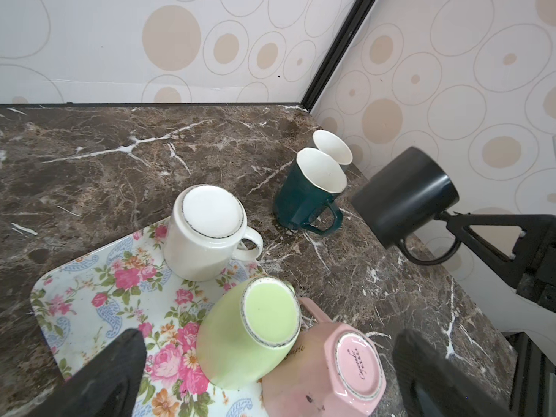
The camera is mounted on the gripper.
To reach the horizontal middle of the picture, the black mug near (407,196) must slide left.
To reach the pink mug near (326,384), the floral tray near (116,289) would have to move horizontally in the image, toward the right.
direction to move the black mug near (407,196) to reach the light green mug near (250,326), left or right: left
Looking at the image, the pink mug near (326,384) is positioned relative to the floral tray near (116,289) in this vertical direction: down.
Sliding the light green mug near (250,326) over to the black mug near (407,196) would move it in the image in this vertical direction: up.
